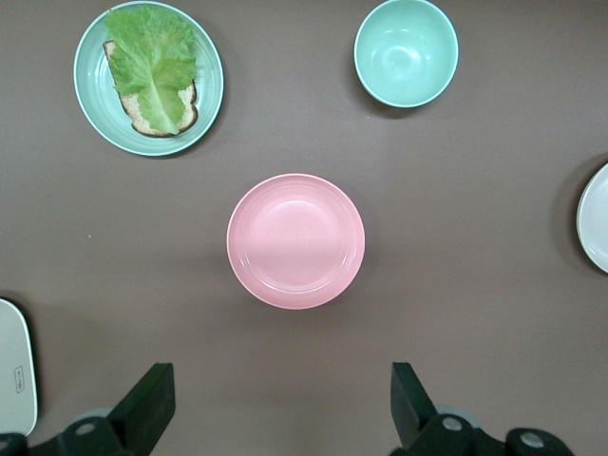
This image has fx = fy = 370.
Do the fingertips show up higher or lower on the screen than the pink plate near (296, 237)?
lower
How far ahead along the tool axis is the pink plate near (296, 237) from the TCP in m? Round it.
approx. 0.39 metres
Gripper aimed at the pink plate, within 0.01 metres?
no
